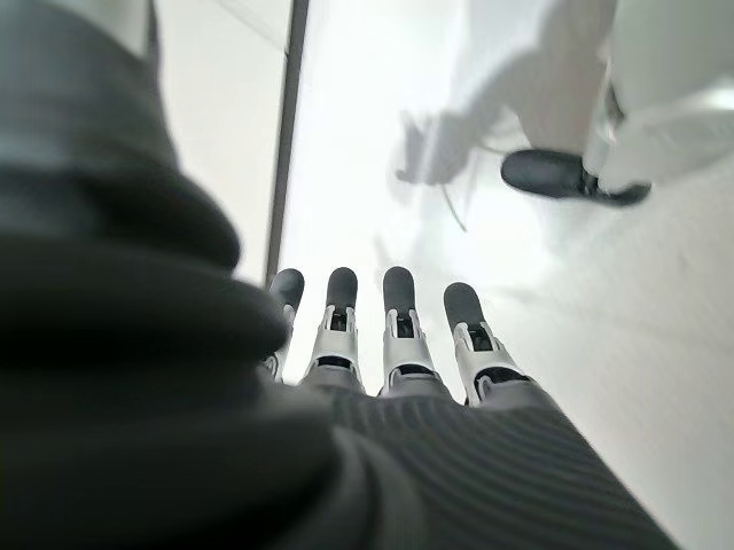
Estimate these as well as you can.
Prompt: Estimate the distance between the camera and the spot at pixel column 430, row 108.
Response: The distance between the lens and the spot at pixel column 430, row 108 is 0.524 m.

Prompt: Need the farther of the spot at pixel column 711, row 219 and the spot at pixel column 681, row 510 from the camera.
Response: Between the spot at pixel column 711, row 219 and the spot at pixel column 681, row 510, the object deeper in the scene is the spot at pixel column 681, row 510.

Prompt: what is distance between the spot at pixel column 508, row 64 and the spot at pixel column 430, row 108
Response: Measured point to point, the spot at pixel column 508, row 64 and the spot at pixel column 430, row 108 are 0.115 m apart.

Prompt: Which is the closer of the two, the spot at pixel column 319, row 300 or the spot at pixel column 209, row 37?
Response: Of the two, the spot at pixel column 319, row 300 and the spot at pixel column 209, row 37, the one nearest the camera is the spot at pixel column 209, row 37.

